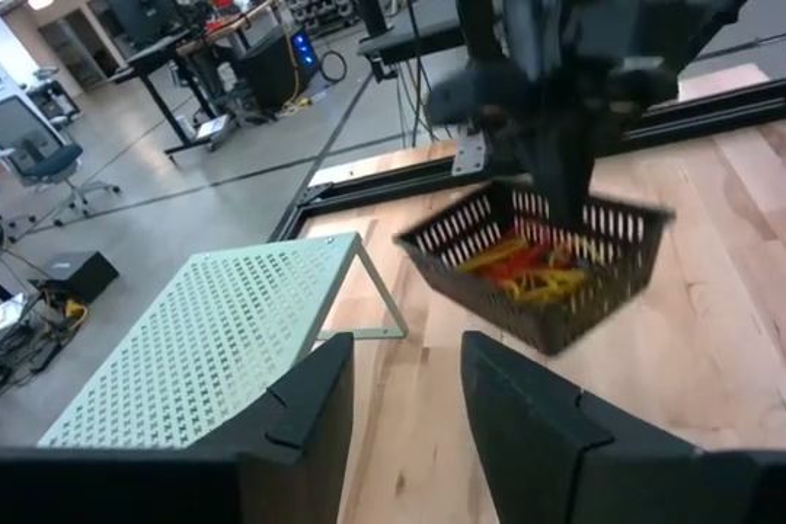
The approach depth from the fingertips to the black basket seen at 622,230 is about 19.2cm.
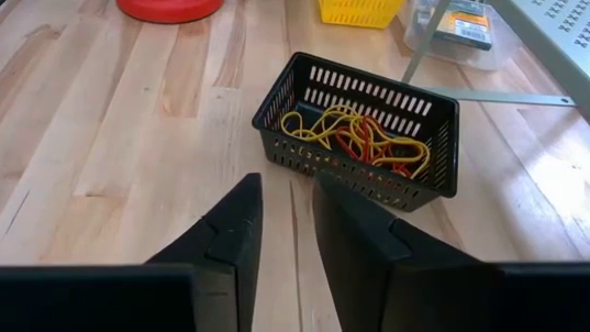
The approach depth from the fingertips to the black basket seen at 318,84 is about 24.9cm.
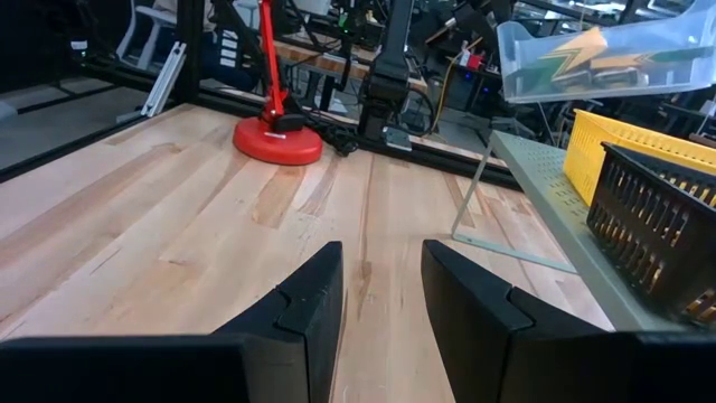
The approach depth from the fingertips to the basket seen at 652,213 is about 6.1cm.
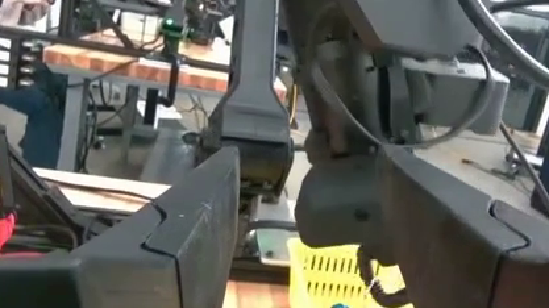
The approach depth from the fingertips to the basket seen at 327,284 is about 20.8cm.
